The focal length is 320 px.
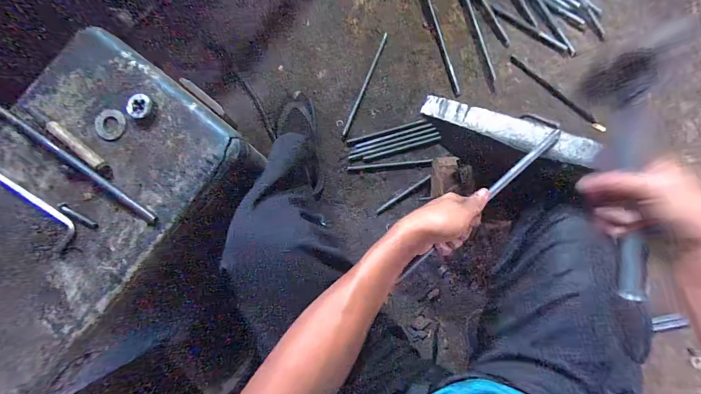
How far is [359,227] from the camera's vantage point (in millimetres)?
782

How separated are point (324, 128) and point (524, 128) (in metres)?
0.470

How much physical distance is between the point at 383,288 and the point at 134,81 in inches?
17.11

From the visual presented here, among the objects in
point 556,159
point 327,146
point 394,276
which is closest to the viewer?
point 394,276

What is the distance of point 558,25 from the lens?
831mm

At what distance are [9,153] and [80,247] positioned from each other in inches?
6.04

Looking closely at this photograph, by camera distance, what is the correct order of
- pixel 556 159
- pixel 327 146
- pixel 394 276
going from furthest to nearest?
pixel 327 146 → pixel 556 159 → pixel 394 276

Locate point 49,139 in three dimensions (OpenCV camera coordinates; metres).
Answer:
(-0.397, -0.076, 0.438)

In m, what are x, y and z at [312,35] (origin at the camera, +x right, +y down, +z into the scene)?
(-0.097, -0.418, 0.837)

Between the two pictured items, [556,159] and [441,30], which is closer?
[556,159]

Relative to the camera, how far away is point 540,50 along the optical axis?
2.726 ft

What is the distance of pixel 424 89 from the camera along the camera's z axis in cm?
83.0

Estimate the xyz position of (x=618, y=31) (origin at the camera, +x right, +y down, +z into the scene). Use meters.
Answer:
(0.711, -0.437, 0.834)

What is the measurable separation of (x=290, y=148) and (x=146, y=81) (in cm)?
32.9

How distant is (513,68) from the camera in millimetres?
825

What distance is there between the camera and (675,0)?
0.837 m

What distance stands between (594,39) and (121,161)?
1091 millimetres

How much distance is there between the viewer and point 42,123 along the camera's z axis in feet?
1.456

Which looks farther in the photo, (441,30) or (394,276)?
(441,30)

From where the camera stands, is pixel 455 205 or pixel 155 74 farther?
pixel 155 74

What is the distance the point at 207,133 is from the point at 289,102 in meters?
0.384

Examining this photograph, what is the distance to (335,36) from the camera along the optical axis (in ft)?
2.789

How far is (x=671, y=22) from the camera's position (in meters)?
0.832
